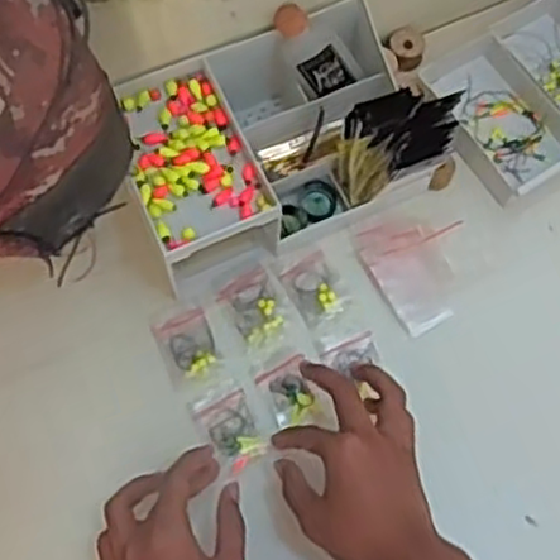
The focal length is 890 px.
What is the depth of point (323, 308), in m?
0.691
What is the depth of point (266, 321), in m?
0.688
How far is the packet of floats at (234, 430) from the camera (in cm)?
64.0
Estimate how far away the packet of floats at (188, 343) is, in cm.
67.8
